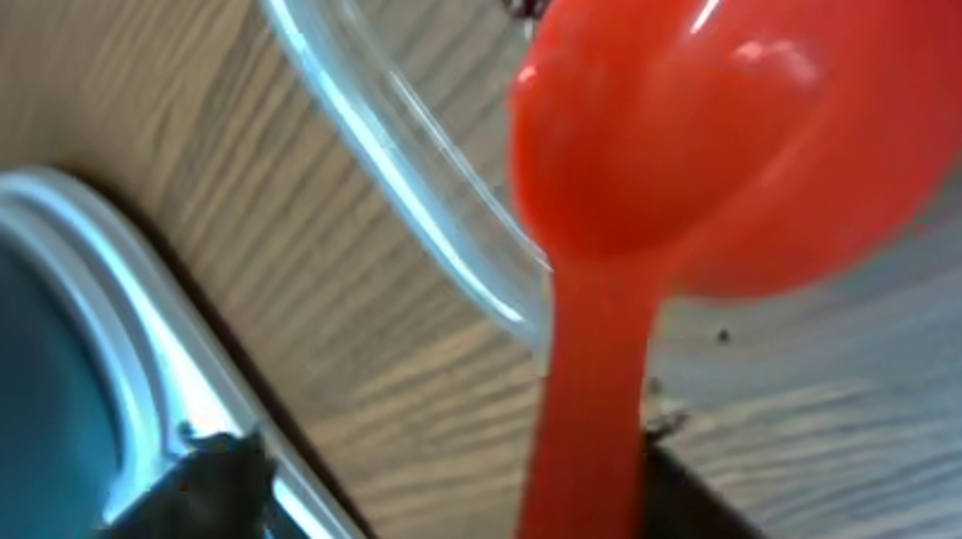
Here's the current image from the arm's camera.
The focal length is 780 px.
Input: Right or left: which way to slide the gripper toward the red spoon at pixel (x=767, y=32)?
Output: Right.
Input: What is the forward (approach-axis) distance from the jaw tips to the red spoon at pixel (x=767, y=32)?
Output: 18 millimetres.
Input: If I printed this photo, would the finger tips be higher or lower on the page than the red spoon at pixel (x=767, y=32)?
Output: Lower.
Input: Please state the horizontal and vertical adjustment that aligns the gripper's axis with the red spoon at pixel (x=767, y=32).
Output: Right: 37 millimetres, then up: 51 millimetres.
